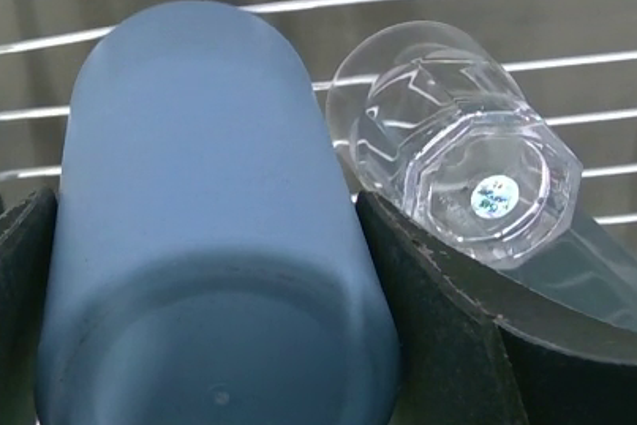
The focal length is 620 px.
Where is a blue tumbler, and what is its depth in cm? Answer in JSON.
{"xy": [220, 340], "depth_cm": 10.2}
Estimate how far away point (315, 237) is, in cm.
10.7
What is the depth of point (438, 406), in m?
0.097
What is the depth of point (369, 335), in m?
0.104
